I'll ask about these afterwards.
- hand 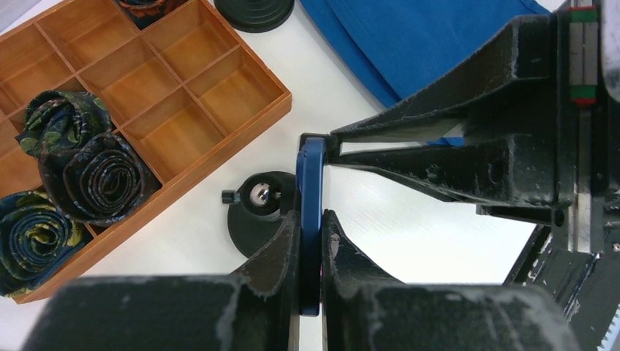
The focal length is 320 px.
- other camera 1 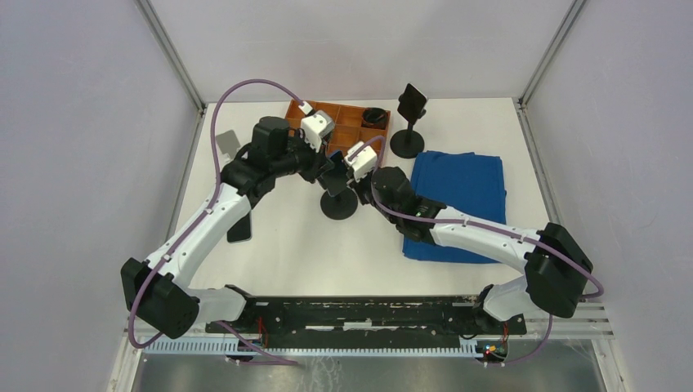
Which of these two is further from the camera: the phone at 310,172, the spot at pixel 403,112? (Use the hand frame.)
spot at pixel 403,112
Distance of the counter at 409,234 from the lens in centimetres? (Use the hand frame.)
40
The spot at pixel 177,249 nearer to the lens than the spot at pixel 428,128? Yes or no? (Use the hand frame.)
no
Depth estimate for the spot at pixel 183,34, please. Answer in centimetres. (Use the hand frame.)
41
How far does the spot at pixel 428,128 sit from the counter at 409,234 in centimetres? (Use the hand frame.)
27
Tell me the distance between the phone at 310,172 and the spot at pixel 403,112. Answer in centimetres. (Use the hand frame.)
6
